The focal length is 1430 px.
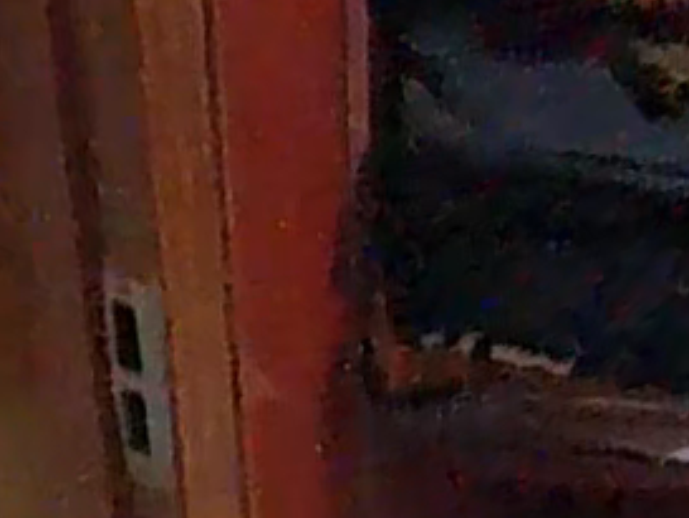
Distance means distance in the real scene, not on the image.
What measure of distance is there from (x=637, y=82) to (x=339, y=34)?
0.21 metres

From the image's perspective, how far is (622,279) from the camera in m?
0.92

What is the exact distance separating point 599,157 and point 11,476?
412 millimetres

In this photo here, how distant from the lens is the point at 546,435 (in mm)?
909

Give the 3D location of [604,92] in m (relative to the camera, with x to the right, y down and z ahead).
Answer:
(0.166, -0.107, 0.908)

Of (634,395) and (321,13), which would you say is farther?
(634,395)

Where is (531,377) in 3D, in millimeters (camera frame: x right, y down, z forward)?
(119, 75, 901)

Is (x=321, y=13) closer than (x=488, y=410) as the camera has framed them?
Yes

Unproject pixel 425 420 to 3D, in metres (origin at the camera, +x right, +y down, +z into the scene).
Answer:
(0.052, 0.104, 0.914)

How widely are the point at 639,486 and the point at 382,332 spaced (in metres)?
0.20

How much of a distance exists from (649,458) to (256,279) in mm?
283

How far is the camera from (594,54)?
2.968 ft

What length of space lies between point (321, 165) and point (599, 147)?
0.635 ft

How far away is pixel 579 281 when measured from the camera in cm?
93.0

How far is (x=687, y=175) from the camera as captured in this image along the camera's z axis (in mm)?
902

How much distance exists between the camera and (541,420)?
90.6 cm

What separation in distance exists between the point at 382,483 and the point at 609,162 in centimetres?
25.4

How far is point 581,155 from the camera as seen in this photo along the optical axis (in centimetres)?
92.1

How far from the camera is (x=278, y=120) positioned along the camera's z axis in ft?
2.75

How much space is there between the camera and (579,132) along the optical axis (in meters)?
0.91

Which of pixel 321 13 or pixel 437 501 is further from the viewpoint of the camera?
pixel 437 501
